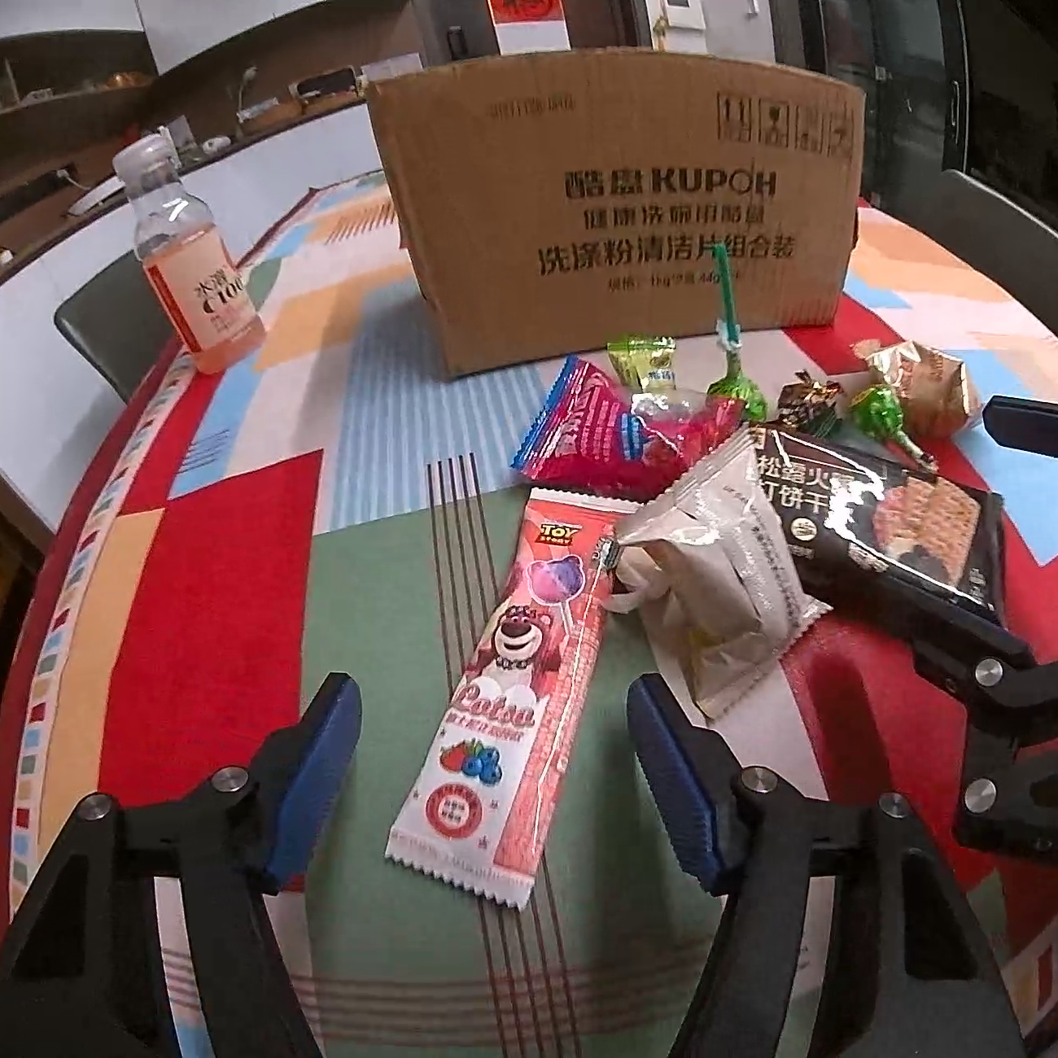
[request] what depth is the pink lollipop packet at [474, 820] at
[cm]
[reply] 11.1 cm
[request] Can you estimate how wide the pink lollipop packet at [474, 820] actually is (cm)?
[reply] 3.4 cm
